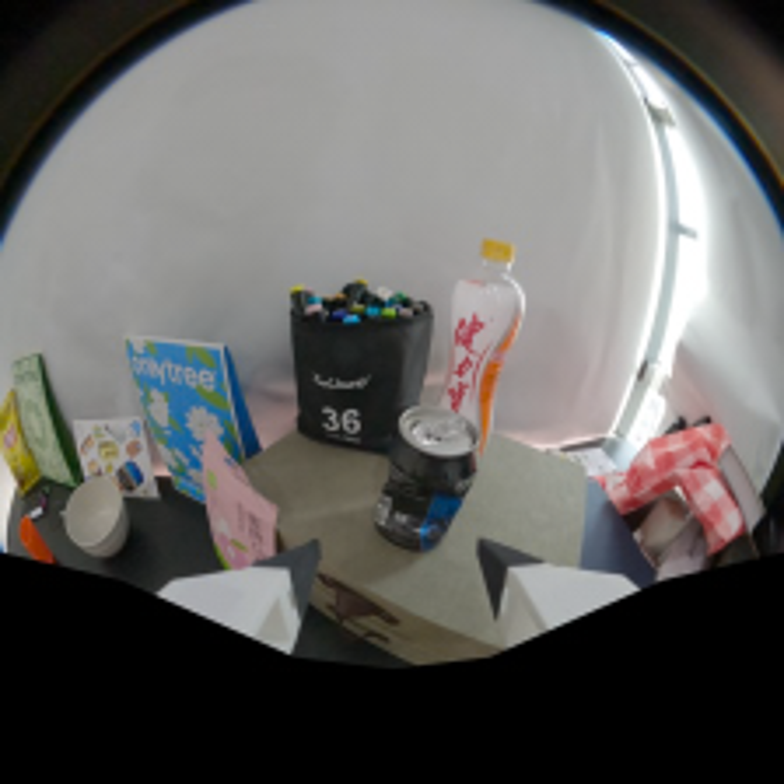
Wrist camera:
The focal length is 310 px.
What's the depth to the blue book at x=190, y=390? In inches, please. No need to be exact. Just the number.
12
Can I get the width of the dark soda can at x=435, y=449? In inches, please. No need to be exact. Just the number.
2
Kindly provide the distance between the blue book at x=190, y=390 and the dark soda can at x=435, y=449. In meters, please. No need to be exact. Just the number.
0.28
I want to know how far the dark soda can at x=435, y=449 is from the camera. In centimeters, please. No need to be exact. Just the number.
18
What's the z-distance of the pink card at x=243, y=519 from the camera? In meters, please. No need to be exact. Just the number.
0.26
